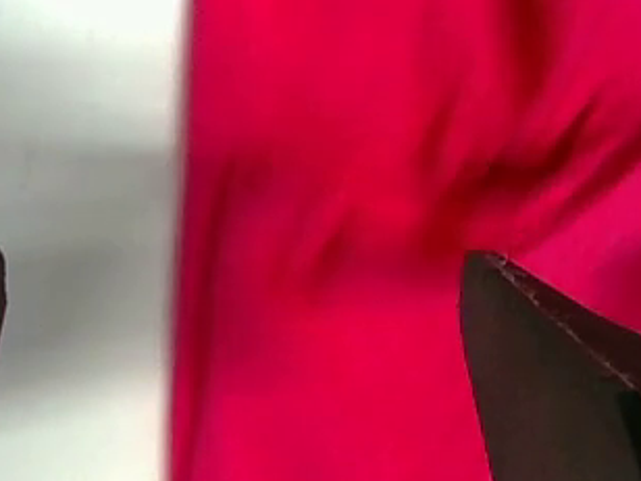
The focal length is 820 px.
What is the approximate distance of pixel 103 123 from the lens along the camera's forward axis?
0.195m

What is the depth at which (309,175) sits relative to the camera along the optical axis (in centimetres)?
23.1

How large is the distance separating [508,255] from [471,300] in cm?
14.7

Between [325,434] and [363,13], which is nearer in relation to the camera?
[363,13]

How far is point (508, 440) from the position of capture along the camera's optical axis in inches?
4.96

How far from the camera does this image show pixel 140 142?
0.202 meters

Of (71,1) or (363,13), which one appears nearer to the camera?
(71,1)

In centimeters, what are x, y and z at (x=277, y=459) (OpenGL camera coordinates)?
(-1.4, -7.0, -26.9)

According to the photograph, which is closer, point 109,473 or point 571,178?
point 109,473

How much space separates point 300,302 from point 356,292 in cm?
2.0

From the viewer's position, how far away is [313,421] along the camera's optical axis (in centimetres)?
27.1

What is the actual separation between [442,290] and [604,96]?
8.5 centimetres

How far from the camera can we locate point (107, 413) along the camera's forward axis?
234 millimetres

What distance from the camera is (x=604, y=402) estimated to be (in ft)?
0.296

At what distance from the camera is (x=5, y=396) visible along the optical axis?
21.5 cm

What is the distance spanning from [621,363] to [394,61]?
5.85 inches

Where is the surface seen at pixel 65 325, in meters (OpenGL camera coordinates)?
(-0.068, -0.023, -0.215)

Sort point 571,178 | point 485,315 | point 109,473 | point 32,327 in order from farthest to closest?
1. point 571,178
2. point 109,473
3. point 32,327
4. point 485,315

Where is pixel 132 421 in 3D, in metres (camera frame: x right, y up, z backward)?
(-0.055, -0.053, -0.240)

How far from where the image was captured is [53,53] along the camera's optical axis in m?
0.181

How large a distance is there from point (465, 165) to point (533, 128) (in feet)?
0.093

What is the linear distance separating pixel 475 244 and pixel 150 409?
11.7 centimetres

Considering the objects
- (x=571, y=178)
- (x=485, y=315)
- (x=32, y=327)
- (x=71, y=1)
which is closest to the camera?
(x=485, y=315)
